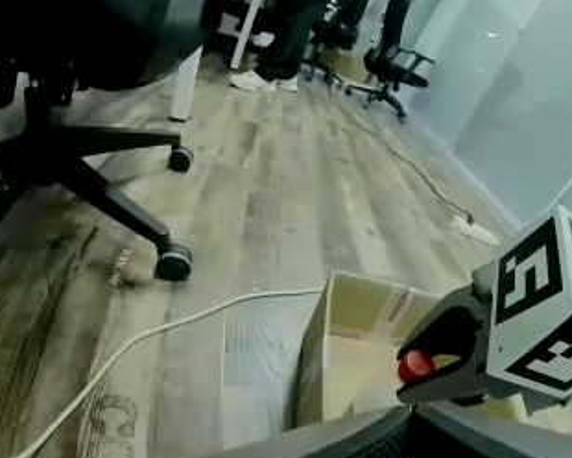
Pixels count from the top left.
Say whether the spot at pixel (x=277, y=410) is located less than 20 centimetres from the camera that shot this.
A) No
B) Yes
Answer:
A
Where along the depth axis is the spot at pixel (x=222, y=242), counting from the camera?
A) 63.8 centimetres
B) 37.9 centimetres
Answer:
A
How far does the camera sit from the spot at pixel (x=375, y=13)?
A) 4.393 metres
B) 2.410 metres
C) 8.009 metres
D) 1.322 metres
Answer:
B
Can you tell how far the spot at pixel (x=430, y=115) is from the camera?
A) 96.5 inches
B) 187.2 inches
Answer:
A
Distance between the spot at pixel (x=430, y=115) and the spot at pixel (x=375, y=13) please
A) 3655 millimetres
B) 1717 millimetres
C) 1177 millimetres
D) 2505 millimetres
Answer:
C
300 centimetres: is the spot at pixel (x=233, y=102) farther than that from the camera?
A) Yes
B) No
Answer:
B
